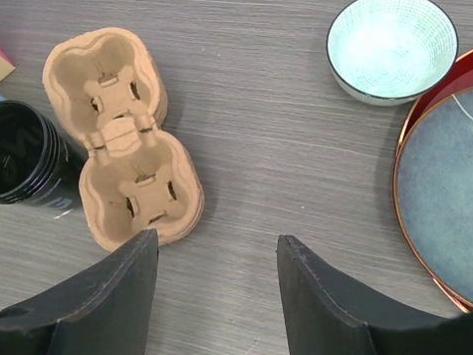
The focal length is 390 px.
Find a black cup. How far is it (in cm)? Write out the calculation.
Pixel: (12, 158)
Edges: (14, 203), (26, 105)
Size in pixels = √((26 − 14)² + (203 − 105)²) = 99 px
Actual size ≈ 8.6 cm
Distance from the camera = focal length × actual size / size in pixels = 390 × 8.6 / 99 = 33.9 cm
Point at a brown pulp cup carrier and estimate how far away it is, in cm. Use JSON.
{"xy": [139, 183], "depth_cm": 39.2}
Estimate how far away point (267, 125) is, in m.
0.412
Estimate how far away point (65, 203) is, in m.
0.395
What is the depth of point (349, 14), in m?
0.367
